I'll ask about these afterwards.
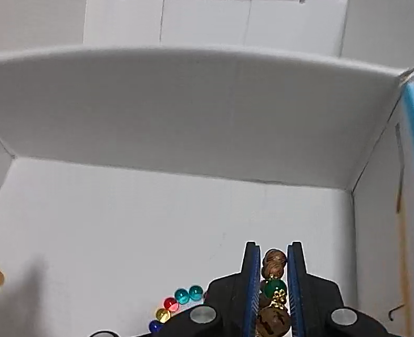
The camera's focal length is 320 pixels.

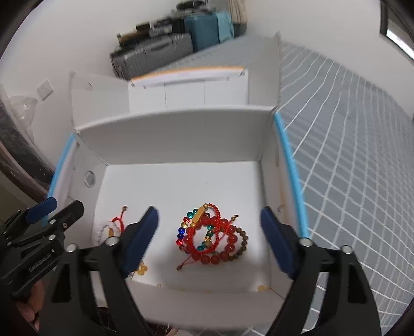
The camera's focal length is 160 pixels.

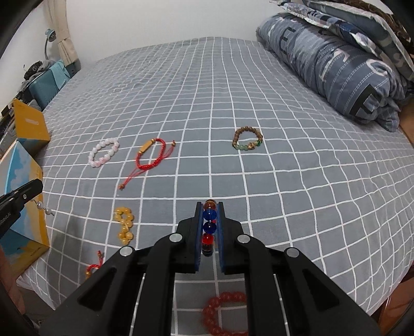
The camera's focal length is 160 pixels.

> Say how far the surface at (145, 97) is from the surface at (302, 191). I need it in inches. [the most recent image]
Close to 18.3 in.
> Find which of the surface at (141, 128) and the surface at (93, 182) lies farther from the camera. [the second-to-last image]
Probably the surface at (93, 182).
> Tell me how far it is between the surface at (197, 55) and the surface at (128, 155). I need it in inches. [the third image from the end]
4.6 in
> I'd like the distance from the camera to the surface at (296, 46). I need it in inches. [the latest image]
I'd estimate 16.8 in.
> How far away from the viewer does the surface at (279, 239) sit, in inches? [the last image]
It's 6.8 in away.
